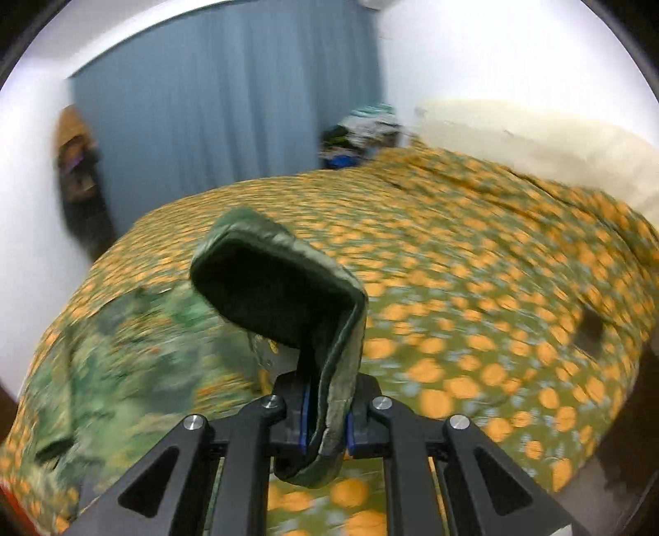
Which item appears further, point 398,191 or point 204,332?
point 398,191

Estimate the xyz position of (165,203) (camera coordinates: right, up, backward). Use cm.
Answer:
(-157.9, 79.6, -204.6)

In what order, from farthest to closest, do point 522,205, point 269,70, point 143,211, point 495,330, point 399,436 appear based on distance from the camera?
point 143,211
point 269,70
point 522,205
point 495,330
point 399,436

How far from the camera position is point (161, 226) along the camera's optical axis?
3.446 ft

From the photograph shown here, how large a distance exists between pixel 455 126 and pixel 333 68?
153.8 centimetres

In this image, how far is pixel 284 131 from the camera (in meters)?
1.946

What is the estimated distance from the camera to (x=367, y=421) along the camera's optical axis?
0.072m

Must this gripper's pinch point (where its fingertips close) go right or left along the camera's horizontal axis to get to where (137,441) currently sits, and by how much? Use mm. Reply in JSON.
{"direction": "left", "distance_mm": 237}

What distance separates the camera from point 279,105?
1.802 meters

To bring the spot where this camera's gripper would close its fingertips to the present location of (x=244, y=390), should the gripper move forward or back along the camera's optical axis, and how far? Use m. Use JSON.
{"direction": "forward", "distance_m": 0.185}

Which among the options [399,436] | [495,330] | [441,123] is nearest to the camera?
[399,436]

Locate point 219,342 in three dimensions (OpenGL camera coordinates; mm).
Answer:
(-175, -96, -384)

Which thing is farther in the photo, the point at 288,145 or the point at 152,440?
the point at 288,145

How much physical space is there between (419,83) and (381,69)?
2.451 feet

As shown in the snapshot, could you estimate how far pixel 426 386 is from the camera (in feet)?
1.029

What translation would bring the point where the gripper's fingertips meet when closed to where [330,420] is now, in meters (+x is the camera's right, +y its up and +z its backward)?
(0.001, -0.007, 0.056)

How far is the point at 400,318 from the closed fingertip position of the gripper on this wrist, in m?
0.339

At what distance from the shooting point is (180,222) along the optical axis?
1.065 metres

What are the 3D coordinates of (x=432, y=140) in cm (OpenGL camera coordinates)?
(62.5, 84.3, -122.2)

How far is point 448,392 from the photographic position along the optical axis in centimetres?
29.8

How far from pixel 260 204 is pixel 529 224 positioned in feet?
3.552

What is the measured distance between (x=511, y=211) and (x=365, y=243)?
0.515m

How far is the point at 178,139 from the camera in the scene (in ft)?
5.724

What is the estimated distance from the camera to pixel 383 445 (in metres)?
0.064

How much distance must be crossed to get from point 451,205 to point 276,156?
1783mm

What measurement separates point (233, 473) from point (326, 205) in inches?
39.76
